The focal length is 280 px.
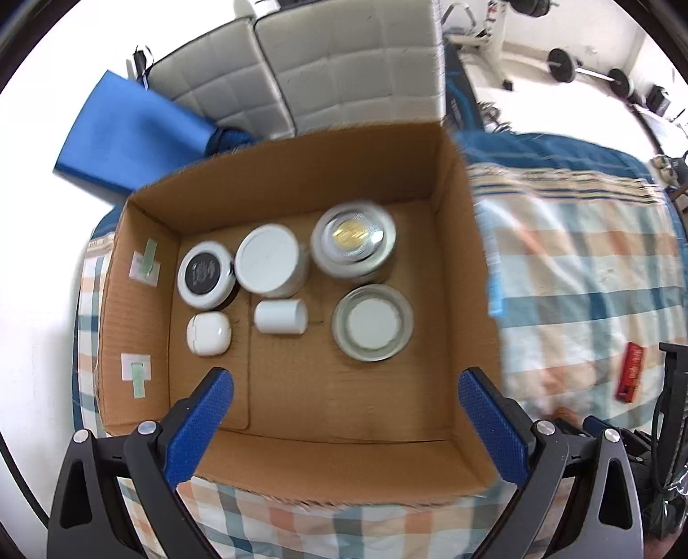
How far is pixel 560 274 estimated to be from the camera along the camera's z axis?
0.228 m

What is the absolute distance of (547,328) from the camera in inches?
8.64

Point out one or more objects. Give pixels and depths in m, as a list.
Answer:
- silver jar [354, 239]: 0.217 m
- white-lidded jar [271, 264]: 0.250 m
- round tin [372, 328]: 0.227 m
- cardboard box [469, 271]: 0.184 m
- white cylinder [280, 317]: 0.247 m
- black-lidded jar [206, 275]: 0.268 m

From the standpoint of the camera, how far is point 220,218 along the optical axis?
295 millimetres

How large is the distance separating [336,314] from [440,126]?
6.97 inches

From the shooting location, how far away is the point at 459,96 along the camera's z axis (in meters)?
1.036

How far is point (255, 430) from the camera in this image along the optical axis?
243 millimetres

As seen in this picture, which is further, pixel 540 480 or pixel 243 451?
pixel 243 451

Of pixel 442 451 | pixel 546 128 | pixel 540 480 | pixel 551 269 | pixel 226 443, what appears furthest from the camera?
pixel 546 128

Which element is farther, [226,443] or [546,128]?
[546,128]

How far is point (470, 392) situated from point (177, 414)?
0.354 feet

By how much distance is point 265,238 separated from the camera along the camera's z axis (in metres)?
0.257

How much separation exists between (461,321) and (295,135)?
19.8 cm

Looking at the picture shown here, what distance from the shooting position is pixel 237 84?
578 millimetres

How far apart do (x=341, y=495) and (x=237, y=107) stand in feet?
2.908

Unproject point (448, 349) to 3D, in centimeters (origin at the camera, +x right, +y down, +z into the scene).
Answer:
(9.6, 6.3, 23.4)

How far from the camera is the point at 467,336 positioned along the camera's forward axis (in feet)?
0.621

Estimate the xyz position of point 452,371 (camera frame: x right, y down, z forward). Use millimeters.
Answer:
(99, 84, 228)
